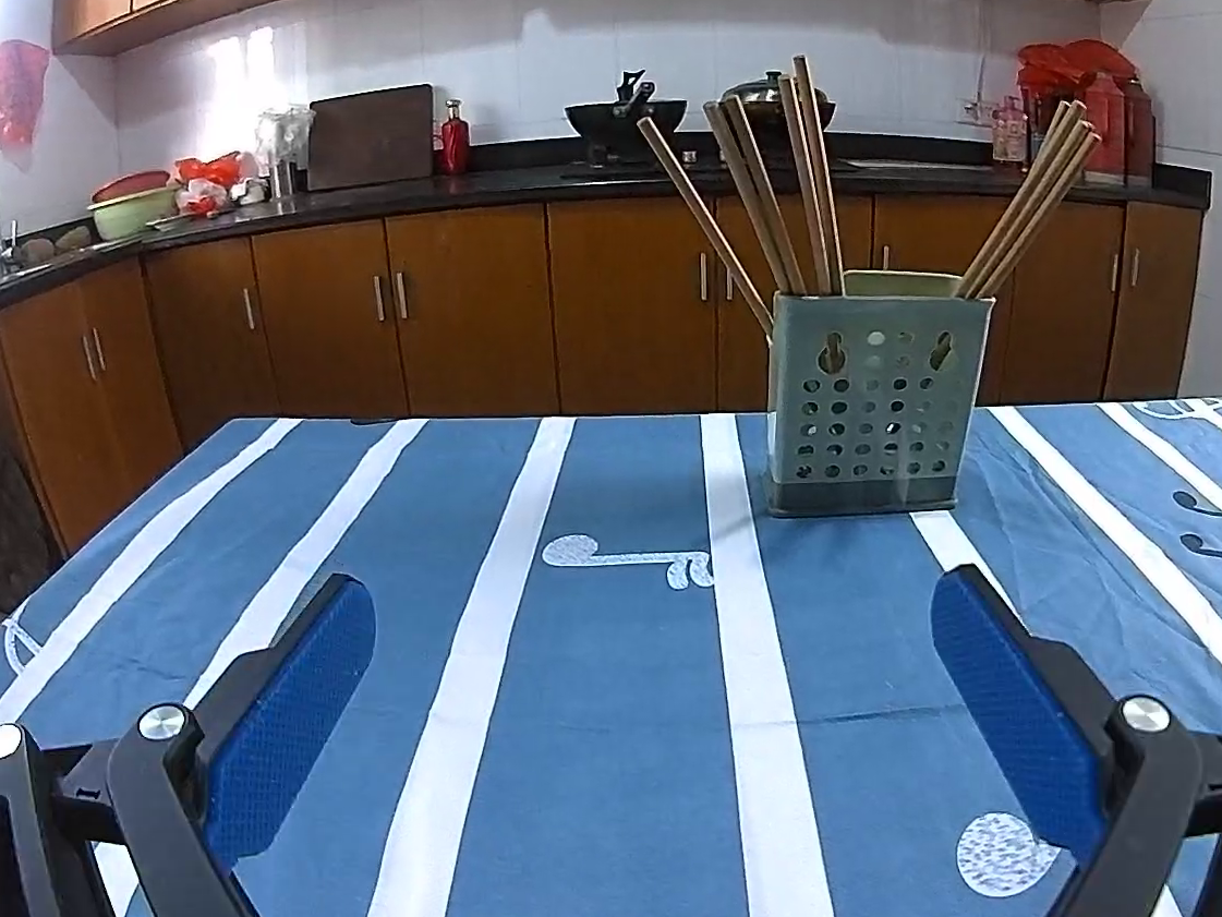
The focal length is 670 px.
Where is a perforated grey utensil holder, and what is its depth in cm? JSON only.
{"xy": [876, 370], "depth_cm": 37.3}
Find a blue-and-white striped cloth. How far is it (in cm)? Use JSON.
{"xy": [653, 788], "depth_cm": 22.4}
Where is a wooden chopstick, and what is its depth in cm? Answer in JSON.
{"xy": [793, 281], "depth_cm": 35.3}
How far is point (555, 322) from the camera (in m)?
1.52
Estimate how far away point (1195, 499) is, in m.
0.38
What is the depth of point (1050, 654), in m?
0.08
